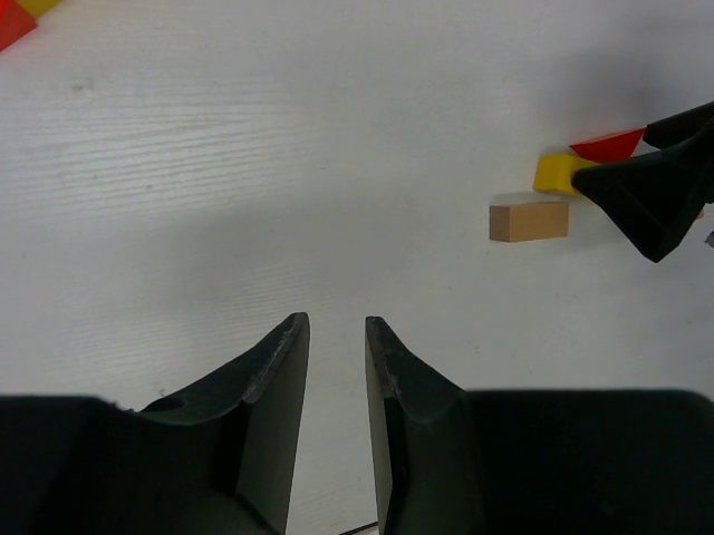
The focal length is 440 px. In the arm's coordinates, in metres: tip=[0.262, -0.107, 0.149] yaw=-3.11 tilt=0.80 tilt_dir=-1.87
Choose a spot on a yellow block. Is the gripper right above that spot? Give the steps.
Yellow block: pixel (556, 169)
Spot straight below the gripper: (276, 273)
Error right in the picture ≈ 0.195 m
Error up in the picture ≈ 0.069 m
Picture right, in the arm's axes = (cos(yaw), sin(yaw)) = (cos(-3.11), sin(-3.11)) = (-1.000, -0.032)
Picture up, in the arm's axes = (-sin(yaw), cos(yaw)) = (0.032, -1.000)
Move = error right × picture right + error up × picture up = 0.195 × (-1.000, -0.032) + 0.069 × (0.032, -1.000) = (-0.193, -0.075) m
Goal = tip + move = (0.262, -0.107) + (-0.193, -0.075) = (0.069, -0.182) m
Distance to move = √((-0.193)² + (-0.075)²) = 0.207 m
Lined up (within 0.02 m)? 0.207 ≥ 0.02, so no
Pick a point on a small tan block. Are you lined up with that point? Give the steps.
Small tan block: pixel (527, 222)
Spot straight below the gripper: (276, 273)
Error right in the picture ≈ 0.168 m
Error up in the picture ≈ 0.032 m
Picture right, in the arm's axes = (cos(yaw), sin(yaw)) = (cos(-3.11), sin(-3.11)) = (-1.000, -0.032)
Picture up, in the arm's axes = (-sin(yaw), cos(yaw)) = (0.032, -1.000)
Move = error right × picture right + error up × picture up = 0.168 × (-1.000, -0.032) + 0.032 × (0.032, -1.000) = (-0.167, -0.037) m
Goal = tip + move = (0.262, -0.107) + (-0.167, -0.037) = (0.095, -0.144) m
Distance to move = √((-0.167)² + (-0.037)²) = 0.171 m
Lined up (within 0.02 m)? 0.171 ≥ 0.02, so no
